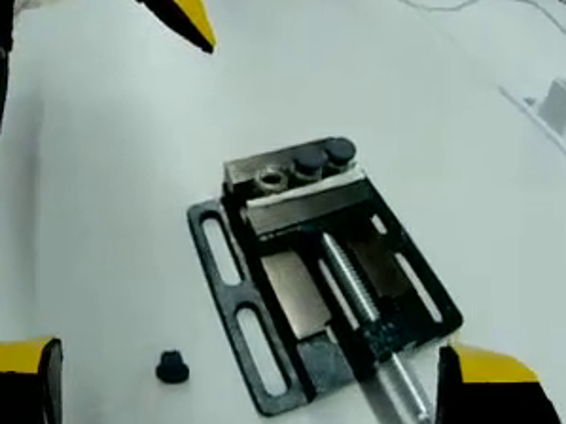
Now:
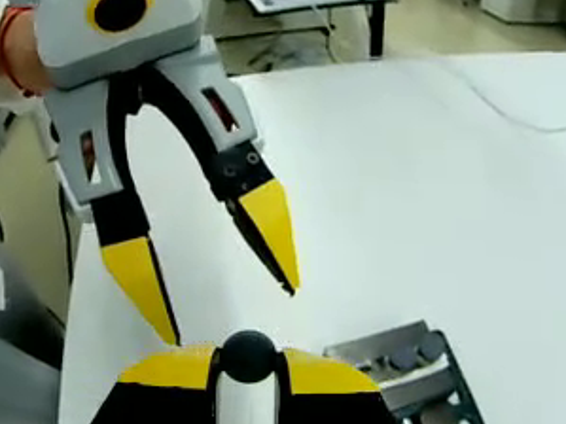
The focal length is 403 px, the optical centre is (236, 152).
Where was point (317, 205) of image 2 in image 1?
[217, 67]
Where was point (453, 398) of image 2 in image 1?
[377, 223]
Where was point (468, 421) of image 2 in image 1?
[402, 252]
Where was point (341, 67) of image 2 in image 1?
out of view
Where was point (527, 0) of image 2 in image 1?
out of view
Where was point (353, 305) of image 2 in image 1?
[257, 145]
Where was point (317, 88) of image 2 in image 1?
out of view
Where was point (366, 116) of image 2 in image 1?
[268, 2]
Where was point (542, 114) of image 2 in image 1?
[450, 6]
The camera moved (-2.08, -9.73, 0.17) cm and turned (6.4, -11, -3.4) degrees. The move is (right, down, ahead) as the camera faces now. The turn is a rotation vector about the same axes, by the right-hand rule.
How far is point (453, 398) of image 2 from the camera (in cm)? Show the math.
Same point in image 1: (377, 223)
Lens distortion: too large to triangulate
Depth ≈ 23.1 cm
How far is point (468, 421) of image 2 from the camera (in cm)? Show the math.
Same point in image 1: (402, 252)
Lens distortion: too large to triangulate
Depth ≈ 21.3 cm
